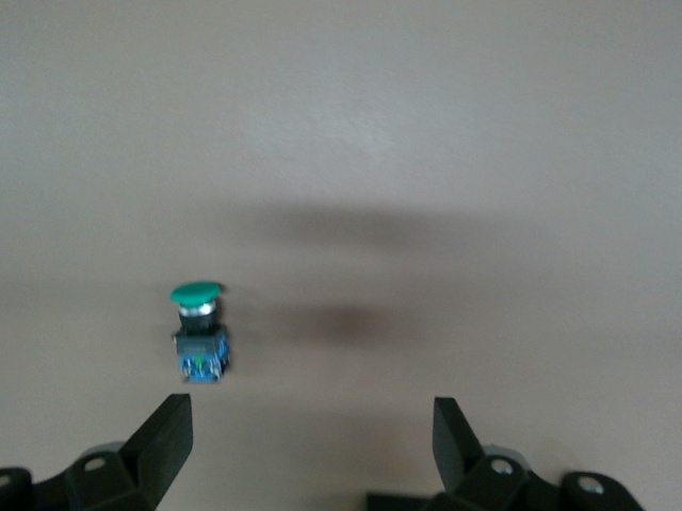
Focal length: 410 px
**Question:** I'd like to know which is nearer the camera: pixel (628, 39) or pixel (51, 382).
**Answer:** pixel (628, 39)

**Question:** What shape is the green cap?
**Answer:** It is round, like a flat disc or mushroom top.

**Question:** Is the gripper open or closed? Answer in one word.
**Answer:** Open

**Question:** Distance between the tabletop at (449, 137) and pixel (218, 43) please
(Unit: millimeters) Leave out the unit.
**Answer:** 189

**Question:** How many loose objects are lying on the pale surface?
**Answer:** There is one object lying on the surface.

**Question:** Need depth of the tabletop at (449, 137) from the camera. (Unit: millimeters) Leave out the unit.
**Answer:** 319

**Question:** what is distance of pixel (218, 43) to the camera
(Unit: millimeters) Leave out the unit.
**Answer:** 310

